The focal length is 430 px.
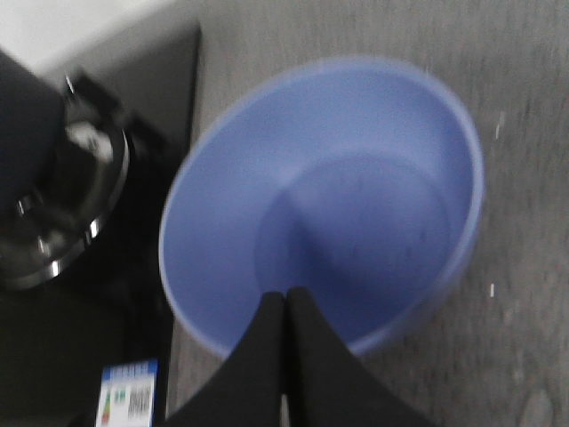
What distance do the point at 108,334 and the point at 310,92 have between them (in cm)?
21.2

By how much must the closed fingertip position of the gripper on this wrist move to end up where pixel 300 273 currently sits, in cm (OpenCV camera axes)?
(0.6, 0.6, 12.1)

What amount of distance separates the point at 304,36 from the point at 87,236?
0.786 ft

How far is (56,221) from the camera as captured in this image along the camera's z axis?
34.6 cm

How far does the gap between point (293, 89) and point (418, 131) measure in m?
0.075

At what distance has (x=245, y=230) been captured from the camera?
253 mm

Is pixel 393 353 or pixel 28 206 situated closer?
pixel 393 353

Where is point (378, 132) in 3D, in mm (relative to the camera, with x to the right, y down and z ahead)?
(49, -39, 236)

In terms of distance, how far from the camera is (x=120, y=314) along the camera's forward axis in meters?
0.305

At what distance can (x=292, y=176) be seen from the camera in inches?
10.74

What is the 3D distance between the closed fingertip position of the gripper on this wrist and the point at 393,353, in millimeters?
109

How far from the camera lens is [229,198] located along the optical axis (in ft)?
0.844

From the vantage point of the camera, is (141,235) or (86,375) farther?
(141,235)

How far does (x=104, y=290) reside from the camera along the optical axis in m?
0.324

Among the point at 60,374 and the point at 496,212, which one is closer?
the point at 496,212

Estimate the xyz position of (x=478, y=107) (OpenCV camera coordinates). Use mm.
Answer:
(107, -55, 247)

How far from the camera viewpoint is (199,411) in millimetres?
65

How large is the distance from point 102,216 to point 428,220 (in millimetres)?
261

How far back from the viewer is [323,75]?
0.238 meters

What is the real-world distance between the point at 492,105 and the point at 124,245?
273mm

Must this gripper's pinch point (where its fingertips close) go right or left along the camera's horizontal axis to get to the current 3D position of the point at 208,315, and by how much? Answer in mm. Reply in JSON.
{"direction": "left", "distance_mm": 37}

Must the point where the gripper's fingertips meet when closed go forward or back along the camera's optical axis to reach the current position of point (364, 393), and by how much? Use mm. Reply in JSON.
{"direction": "back", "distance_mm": 49}

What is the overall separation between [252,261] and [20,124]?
0.636 feet

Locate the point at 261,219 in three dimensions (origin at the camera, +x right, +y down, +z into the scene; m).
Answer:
(-0.016, 0.009, 0.260)

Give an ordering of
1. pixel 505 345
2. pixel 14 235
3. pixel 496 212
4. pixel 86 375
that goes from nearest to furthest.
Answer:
pixel 505 345 < pixel 496 212 < pixel 86 375 < pixel 14 235

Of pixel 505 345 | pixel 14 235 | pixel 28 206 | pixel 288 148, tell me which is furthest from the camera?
pixel 14 235

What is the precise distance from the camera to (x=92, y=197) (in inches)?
14.46
